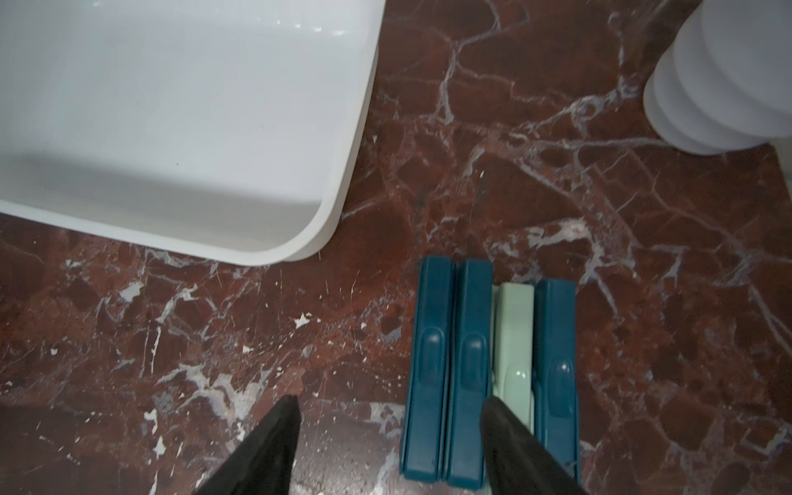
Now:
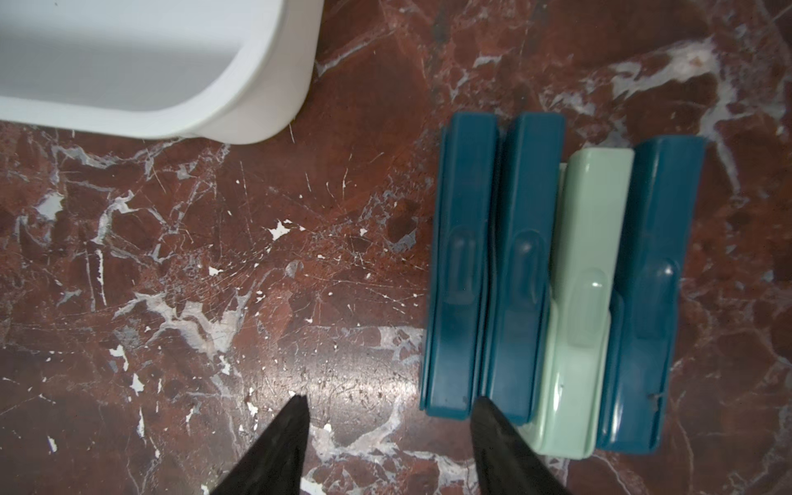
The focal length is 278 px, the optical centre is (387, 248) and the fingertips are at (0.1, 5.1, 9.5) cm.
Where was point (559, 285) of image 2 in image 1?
[497, 373]
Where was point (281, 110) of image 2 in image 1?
[320, 243]
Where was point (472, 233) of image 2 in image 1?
[438, 332]
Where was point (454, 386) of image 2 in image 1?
[425, 451]
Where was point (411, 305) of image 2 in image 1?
[396, 386]
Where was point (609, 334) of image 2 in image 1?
[534, 412]
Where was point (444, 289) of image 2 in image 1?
[419, 372]
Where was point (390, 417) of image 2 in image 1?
[375, 486]
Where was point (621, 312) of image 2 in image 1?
[539, 395]
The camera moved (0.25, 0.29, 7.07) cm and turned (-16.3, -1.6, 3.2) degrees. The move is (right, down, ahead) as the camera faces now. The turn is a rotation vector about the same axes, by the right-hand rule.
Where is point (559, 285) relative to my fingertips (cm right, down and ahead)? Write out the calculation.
Match in image 1: (497, 373)
Lens distortion: small
Without the rotation = (497, 373) rotated by (16.3, 1.6, -3.2) degrees = (501, 282)
Parallax in x = 501 - 559 = -58 px
Pixels from centre = 501 - 387 = 114 px
Depth = (focal length * move right - pixels from centre * move ahead) / parallax = (278 * 0.25 - 114 * 7.07) / (-58) = (69.5 - 805.98) / (-58) = -736.48 / (-58) = 12.7 cm
Right of the camera = (x - centre x) * depth / focal length = (559 - 387) * 12.7 / 278 = 7.9 cm
Down from the camera = (y - centre y) * depth / focal length = (285 - 248) * 12.7 / 278 = 1.7 cm
From the fingertips = (right, down, depth) - fingertips = (7.9, 1.7, 12.7) - (0.1, 5.1, 9.5) = (7.8, -3.4, 3.2) cm
If I closed now, would that point be between the fingertips? no
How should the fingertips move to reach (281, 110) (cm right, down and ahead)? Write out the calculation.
Match in image 1: (320, 243)
Lens distortion: small, but non-square pixels can throw off triangulation
Depth by eye ~ 13.3 cm
Right of the camera ~ -5.1 cm
Down from the camera ~ -6.2 cm
From the fingertips = (right, down, depth) - fingertips = (-5.1, -6.2, 13.3) - (0.1, 5.1, 9.5) = (-5.2, -11.3, 3.8) cm
If I closed now, would that point be between the fingertips? no
